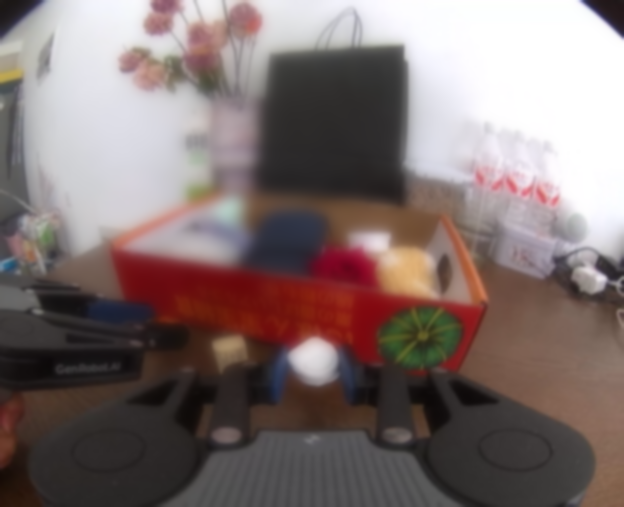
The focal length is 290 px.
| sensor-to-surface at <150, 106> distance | 68 centimetres |
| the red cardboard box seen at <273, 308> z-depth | 21 centimetres |
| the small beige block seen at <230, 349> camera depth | 19 centimetres |
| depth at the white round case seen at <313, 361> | 14 centimetres |
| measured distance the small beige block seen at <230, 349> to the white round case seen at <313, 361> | 7 centimetres |
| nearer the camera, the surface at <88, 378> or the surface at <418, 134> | the surface at <88, 378> |
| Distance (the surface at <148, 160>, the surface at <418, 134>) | 80 centimetres |
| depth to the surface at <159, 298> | 24 centimetres |
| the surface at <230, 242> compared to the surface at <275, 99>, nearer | the surface at <230, 242> |
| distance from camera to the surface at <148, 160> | 77 centimetres |
